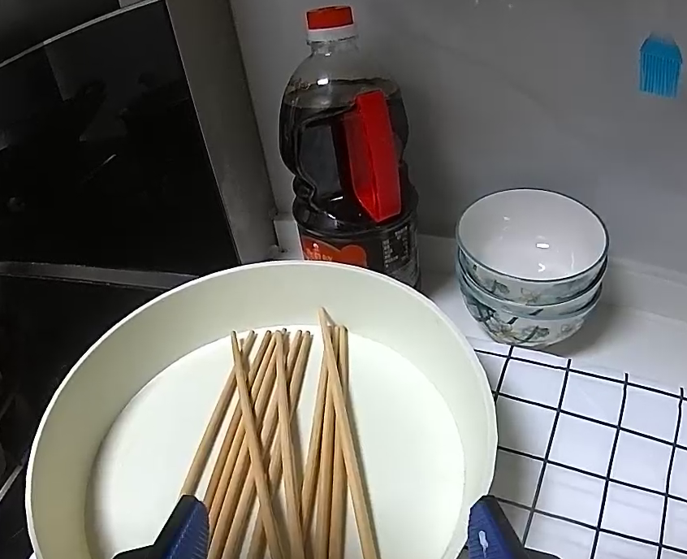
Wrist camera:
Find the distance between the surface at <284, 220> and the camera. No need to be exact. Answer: 21 inches
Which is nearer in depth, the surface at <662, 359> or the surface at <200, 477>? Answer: the surface at <200, 477>
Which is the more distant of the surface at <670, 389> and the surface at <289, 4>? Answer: the surface at <289, 4>
